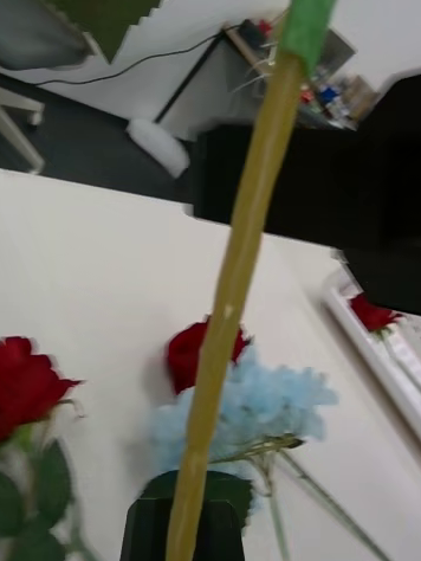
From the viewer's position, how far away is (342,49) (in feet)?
8.79

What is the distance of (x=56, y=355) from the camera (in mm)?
388

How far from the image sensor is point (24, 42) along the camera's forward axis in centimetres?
128.9

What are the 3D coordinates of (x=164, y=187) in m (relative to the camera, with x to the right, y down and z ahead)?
(-0.234, -0.474, 2.363)

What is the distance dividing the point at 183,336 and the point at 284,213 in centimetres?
35.4

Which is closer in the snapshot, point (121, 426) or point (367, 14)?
point (121, 426)

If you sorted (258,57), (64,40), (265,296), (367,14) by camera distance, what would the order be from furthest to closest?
(367,14) → (258,57) → (64,40) → (265,296)

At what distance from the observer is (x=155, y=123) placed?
8.686ft

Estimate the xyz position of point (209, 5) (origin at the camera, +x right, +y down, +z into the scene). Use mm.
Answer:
(-3, -1285, 2155)

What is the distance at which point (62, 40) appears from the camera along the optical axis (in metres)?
1.44

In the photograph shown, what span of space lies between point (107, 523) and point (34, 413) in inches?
4.10

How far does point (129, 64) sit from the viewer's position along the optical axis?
2.24 m

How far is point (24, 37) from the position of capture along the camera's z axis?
1.30m

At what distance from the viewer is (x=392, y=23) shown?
2.73 metres

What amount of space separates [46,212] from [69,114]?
1904 millimetres

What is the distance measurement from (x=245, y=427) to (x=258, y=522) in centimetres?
11.2

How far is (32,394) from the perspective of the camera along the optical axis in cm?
28.7

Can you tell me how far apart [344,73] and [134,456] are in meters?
3.03

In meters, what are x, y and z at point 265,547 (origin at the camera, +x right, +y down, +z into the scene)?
(0.048, 0.235, 0.408)

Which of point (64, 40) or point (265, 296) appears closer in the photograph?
point (265, 296)

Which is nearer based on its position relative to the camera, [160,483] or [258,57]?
[160,483]

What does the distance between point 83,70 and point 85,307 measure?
204.5 centimetres

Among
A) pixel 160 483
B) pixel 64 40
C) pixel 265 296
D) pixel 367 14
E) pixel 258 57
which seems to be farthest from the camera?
pixel 367 14
